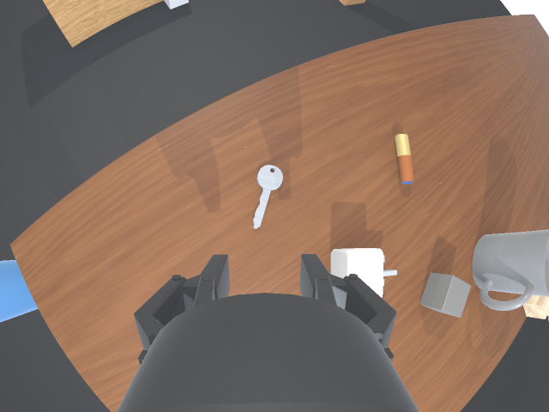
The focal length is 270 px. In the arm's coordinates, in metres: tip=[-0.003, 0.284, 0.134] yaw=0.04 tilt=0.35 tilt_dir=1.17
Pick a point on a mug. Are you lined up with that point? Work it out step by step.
Mug: pixel (512, 267)
Going straight down, the gripper lands at: (254, 264)
Offset right in the picture: about 0.265 m
Offset up in the picture: about -0.022 m
Picture right, in the arm's axes = (cos(yaw), sin(yaw)) = (cos(0.04), sin(0.04)) = (0.999, 0.040)
Picture up, in the arm's axes = (-sin(yaw), cos(yaw)) = (-0.040, 0.999)
Move = offset right * picture right + offset up * picture up = 0.265 * (0.999, 0.040) + (-0.022) * (-0.040, 0.999) = (0.266, -0.011) m
Target = tip + move = (-0.003, 0.284) + (0.266, -0.011) = (0.263, 0.273) m
Distance to move = sqrt(0.266^2 + (-0.011)^2) = 0.266 m
Lined up (within 0.02 m)? 0.266 >= 0.02, so no
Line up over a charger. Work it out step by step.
Charger: pixel (361, 266)
Going straight down, the gripper lands at: (254, 264)
Offset right in the picture: about 0.076 m
Offset up in the picture: about -0.002 m
Picture right, in the arm's axes = (cos(yaw), sin(yaw)) = (cos(0.04), sin(0.04)) = (0.999, 0.040)
Picture up, in the arm's axes = (-sin(yaw), cos(yaw)) = (-0.040, 0.999)
Move = offset right * picture right + offset up * picture up = 0.076 * (0.999, 0.040) + (-0.002) * (-0.040, 0.999) = (0.076, 0.001) m
Target = tip + move = (-0.003, 0.284) + (0.076, 0.001) = (0.073, 0.285) m
Distance to move = sqrt(0.076^2 + 0.001^2) = 0.076 m
Lined up before moving (within 0.02 m)? 0.076 >= 0.02, so no
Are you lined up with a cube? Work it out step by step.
Cube: pixel (445, 293)
Going straight down, the gripper lands at: (254, 264)
Offset right in the picture: about 0.177 m
Offset up in the picture: about -0.038 m
Picture right, in the arm's axes = (cos(yaw), sin(yaw)) = (cos(0.04), sin(0.04)) = (0.999, 0.040)
Picture up, in the arm's axes = (-sin(yaw), cos(yaw)) = (-0.040, 0.999)
Move = offset right * picture right + offset up * picture up = 0.177 * (0.999, 0.040) + (-0.038) * (-0.040, 0.999) = (0.178, -0.031) m
Target = tip + move = (-0.003, 0.284) + (0.178, -0.031) = (0.175, 0.253) m
Distance to move = sqrt(0.178^2 + (-0.031)^2) = 0.181 m
Lined up (within 0.02 m)? 0.181 >= 0.02, so no
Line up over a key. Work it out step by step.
Key: pixel (267, 185)
Going straight down, the gripper lands at: (254, 264)
Offset right in the picture: about 0.010 m
Offset up in the picture: about 0.064 m
Picture right, in the arm's axes = (cos(yaw), sin(yaw)) = (cos(0.04), sin(0.04)) = (0.999, 0.040)
Picture up, in the arm's axes = (-sin(yaw), cos(yaw)) = (-0.040, 0.999)
Move = offset right * picture right + offset up * picture up = 0.010 * (0.999, 0.040) + 0.064 * (-0.040, 0.999) = (0.007, 0.064) m
Target = tip + move = (-0.003, 0.284) + (0.007, 0.064) = (0.004, 0.348) m
Distance to move = sqrt(0.007^2 + 0.064^2) = 0.064 m
Lined up before moving (within 0.02 m)? 0.064 >= 0.02, so no
